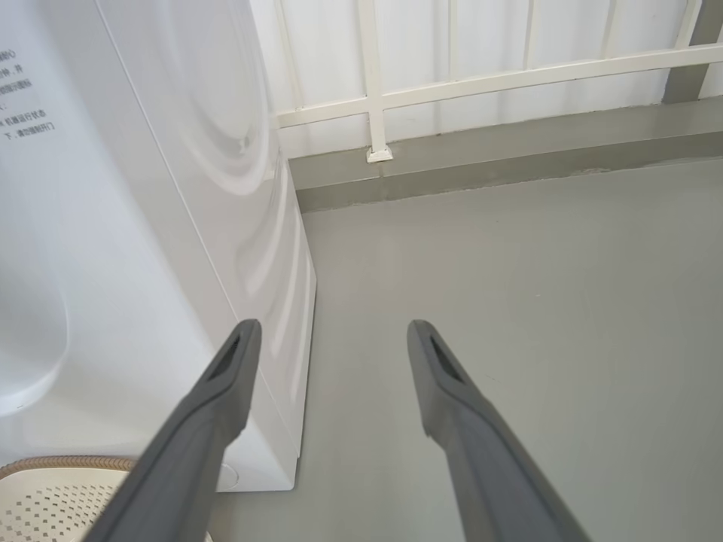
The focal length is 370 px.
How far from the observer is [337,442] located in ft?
1.623

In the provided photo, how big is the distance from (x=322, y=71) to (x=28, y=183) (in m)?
0.913

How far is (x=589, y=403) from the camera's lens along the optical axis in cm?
50.1

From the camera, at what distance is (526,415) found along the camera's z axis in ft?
1.634

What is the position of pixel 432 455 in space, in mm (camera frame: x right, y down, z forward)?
(88, 230, 469)

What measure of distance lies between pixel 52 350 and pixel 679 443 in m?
0.656

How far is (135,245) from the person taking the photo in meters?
0.205

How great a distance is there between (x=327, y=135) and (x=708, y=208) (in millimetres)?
880

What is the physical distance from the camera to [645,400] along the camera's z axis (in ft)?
1.622

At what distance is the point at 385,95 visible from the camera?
3.070ft

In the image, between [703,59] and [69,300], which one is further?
[703,59]

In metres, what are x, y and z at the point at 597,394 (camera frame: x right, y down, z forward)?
(0.306, 0.162, 0.510)

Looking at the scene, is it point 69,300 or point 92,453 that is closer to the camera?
point 69,300

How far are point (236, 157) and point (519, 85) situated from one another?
0.865m

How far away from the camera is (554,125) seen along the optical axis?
3.535ft

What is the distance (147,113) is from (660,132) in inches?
45.67

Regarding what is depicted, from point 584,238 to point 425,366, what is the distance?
80.1 cm

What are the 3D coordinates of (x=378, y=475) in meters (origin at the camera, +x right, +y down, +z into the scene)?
(0.020, 0.251, 0.456)

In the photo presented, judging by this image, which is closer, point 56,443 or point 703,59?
point 56,443

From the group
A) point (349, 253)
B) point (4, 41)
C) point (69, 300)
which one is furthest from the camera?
point (349, 253)

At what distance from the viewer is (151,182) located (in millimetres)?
210

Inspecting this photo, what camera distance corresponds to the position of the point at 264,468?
0.387 meters

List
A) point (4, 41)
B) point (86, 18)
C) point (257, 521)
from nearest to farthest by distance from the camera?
point (4, 41)
point (86, 18)
point (257, 521)
